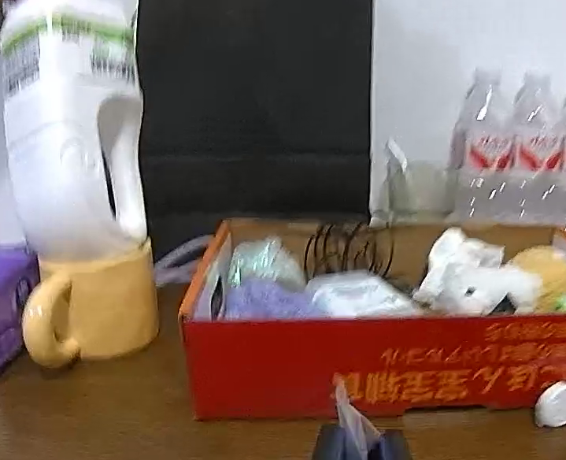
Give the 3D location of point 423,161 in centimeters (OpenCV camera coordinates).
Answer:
(17.2, -8.7, 71.0)

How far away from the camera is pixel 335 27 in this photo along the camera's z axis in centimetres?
57.3

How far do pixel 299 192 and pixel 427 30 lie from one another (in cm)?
26.0

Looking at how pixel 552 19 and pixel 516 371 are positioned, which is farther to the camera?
pixel 552 19

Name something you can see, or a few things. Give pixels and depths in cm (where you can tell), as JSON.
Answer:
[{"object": "yellow mug", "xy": [92, 313], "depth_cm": 43.1}, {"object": "small clear packet", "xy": [352, 427]}, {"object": "red cardboard box", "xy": [415, 368], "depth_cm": 33.8}, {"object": "black paper bag", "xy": [257, 100], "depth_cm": 59.9}]

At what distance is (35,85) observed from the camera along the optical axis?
40.4 cm

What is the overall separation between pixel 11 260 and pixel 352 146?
0.35 meters

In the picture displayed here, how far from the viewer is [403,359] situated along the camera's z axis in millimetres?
336

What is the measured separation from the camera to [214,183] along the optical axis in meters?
0.62

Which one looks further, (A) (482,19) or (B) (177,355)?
(A) (482,19)

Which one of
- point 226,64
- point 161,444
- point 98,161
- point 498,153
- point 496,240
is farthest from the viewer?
point 498,153

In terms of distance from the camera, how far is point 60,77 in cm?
40.6

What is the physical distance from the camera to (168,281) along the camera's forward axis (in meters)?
0.58

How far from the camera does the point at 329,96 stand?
58.8 centimetres

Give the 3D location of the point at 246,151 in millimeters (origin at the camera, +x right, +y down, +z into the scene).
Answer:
(-39, -82, 612)

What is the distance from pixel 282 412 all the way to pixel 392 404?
6.8 cm

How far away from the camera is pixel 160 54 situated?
59.8 cm

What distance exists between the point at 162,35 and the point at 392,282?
0.35m
